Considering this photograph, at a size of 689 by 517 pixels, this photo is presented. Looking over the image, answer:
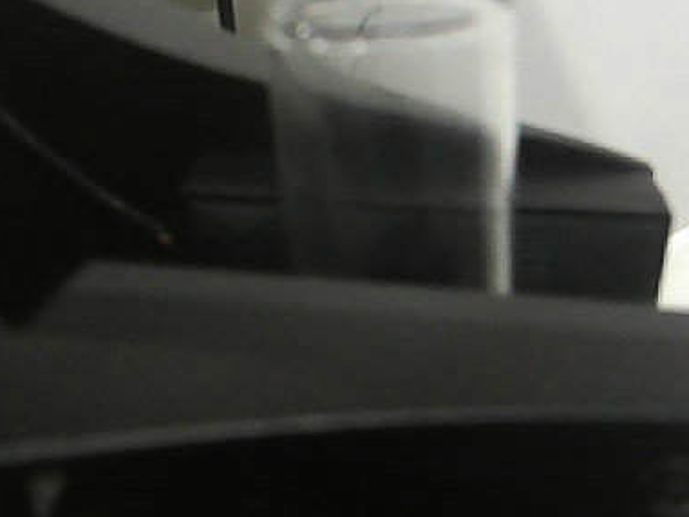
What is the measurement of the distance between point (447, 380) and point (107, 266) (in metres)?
0.033

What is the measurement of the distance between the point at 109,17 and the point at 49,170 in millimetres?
23

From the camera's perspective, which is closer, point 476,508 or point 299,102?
point 476,508

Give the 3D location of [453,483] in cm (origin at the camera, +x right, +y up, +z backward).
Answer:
(0.8, -1.6, -6.2)

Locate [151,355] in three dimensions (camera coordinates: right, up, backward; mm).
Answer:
(-14, -7, -68)

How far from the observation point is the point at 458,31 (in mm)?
91

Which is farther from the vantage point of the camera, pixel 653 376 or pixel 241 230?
pixel 241 230

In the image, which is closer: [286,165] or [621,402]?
[621,402]

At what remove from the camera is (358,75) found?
9.1 centimetres

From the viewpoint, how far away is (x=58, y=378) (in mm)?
66

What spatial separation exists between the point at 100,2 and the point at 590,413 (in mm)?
86

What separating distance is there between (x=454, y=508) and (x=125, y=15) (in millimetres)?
79

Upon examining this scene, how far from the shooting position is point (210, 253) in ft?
0.356

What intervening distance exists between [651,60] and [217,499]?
707 mm

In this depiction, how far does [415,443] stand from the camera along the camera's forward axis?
61mm

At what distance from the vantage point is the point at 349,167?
0.090 meters

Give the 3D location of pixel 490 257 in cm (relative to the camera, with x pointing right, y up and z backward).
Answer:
(1.5, 0.0, -9.3)

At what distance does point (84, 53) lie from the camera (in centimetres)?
11.1

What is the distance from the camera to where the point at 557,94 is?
2.561ft

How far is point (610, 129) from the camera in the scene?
0.747 metres
